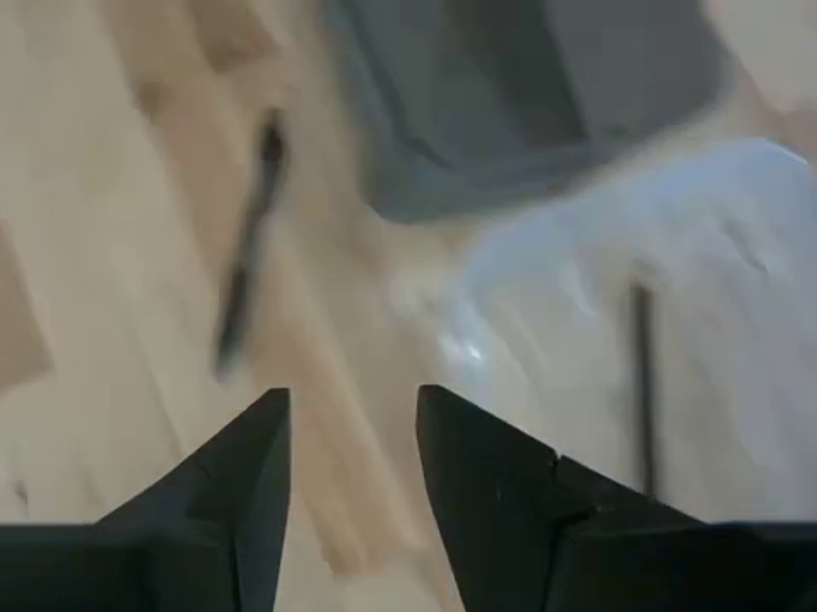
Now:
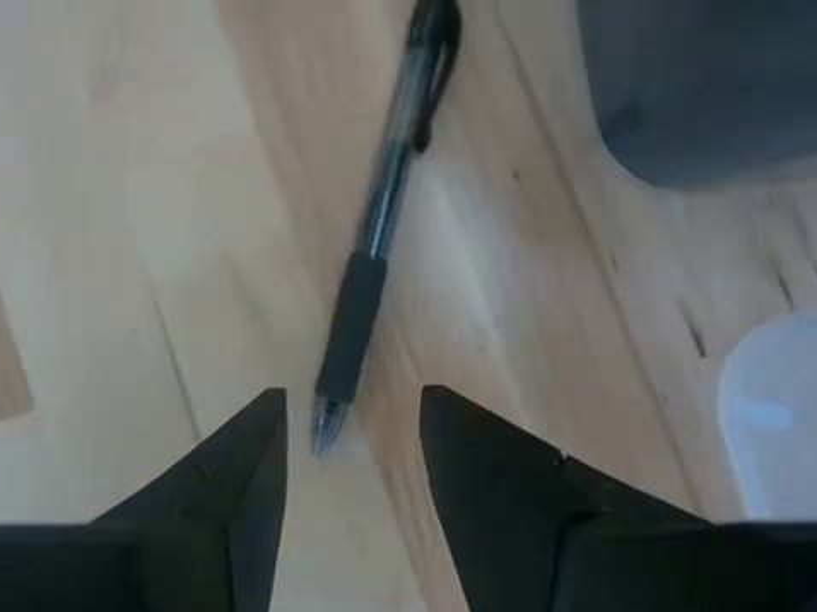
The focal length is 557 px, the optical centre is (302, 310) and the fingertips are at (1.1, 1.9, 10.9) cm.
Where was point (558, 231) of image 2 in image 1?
[347, 247]
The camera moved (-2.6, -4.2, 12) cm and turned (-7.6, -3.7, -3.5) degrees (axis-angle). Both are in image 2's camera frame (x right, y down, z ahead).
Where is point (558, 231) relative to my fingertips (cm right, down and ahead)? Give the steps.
Same point in image 1: (347, 247)
Lens distortion: small
Without the rotation = (347, 247) rotated by (7.6, 3.7, 3.5) degrees = (391, 174)
Shift in x = 391 - 558 = -167 px
Pixels from centre = 391 - 302 = 89 px
Depth = (focal length * move right - pixels from centre * move ahead) / shift = (557 * (-2.6) - 89 * 12) / (-167) = (-1448.2 - 1068) / (-167) = -2516.2 / (-167) = 15.1 cm
Right of the camera = (x - centre x) * depth / focal length = (558 - 302) * 15.1 / 557 = 6.9 cm
Down from the camera = (y - centre y) * depth / focal length = (231 - 310) * 15.1 / 557 = -2.1 cm
From the fingertips = (right, down, depth) - fingertips = (6.9, -2.1, 15.1) - (1.1, 1.9, 10.9) = (5.8, -4.0, 4.2) cm
If I closed now, would that point be between the fingertips? no
